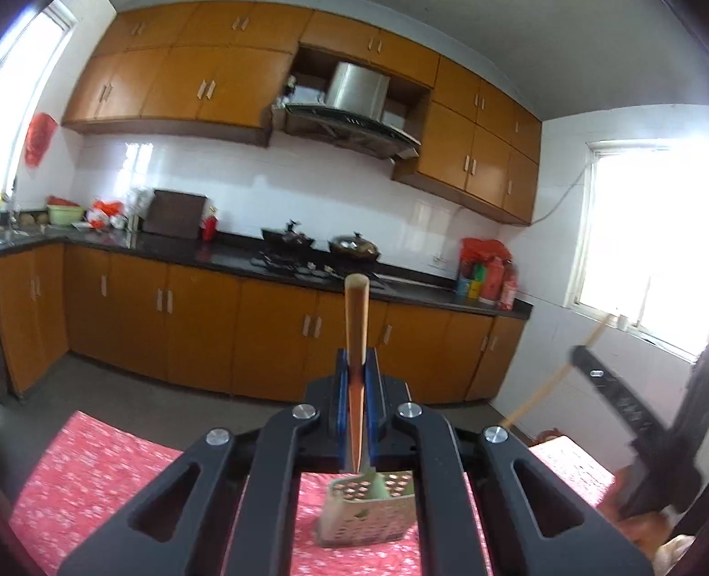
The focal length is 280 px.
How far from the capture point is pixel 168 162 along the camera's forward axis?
4.860 ft

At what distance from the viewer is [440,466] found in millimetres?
55

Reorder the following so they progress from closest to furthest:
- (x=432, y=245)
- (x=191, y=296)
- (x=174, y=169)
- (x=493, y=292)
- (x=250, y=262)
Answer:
1. (x=191, y=296)
2. (x=250, y=262)
3. (x=174, y=169)
4. (x=493, y=292)
5. (x=432, y=245)

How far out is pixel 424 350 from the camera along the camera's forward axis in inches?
64.19

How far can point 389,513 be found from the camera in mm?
249

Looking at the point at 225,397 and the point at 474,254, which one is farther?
the point at 474,254

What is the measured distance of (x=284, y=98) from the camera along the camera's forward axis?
1.51 meters

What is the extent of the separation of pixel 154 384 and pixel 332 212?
1.61m

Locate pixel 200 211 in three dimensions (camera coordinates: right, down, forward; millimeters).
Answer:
(-1006, -503, 1579)

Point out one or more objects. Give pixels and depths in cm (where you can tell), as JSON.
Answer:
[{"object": "perforated utensil holder", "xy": [369, 510], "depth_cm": 23.8}, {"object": "red flowered cloth", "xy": [107, 474]}, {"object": "wooden chopstick", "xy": [356, 320], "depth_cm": 9.7}]

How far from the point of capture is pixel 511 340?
72.11 inches

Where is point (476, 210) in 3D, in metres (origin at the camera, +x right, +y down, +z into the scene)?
(0.994, -0.638, 2.072)

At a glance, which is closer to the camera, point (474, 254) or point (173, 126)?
point (173, 126)

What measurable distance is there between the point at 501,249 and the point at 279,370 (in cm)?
190.9

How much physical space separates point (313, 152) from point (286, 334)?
1216mm

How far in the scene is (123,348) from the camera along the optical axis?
113.9cm

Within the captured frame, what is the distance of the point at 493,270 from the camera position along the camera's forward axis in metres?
1.89

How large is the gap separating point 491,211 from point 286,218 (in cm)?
154.5
